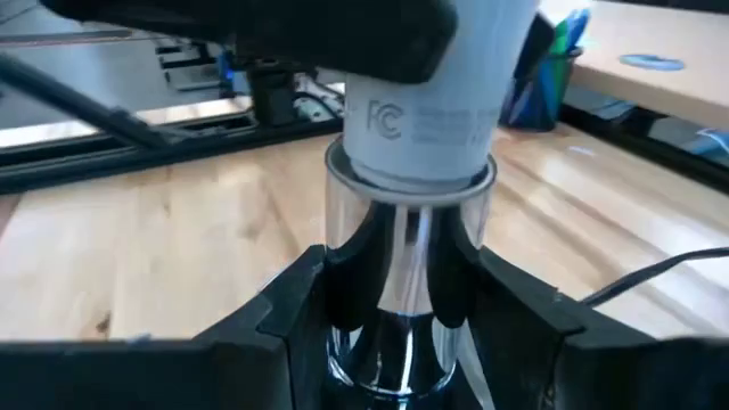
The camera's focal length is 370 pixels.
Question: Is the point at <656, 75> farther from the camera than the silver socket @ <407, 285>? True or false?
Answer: true

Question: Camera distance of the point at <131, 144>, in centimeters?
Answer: about 38.6 centimeters

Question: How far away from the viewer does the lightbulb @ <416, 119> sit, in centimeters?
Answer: about 6.6 centimeters

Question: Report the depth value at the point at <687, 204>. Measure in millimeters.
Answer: about 335 millimeters

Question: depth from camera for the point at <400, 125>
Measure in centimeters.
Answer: about 6.8 centimeters

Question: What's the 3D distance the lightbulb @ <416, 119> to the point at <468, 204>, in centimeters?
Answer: about 2.2 centimeters

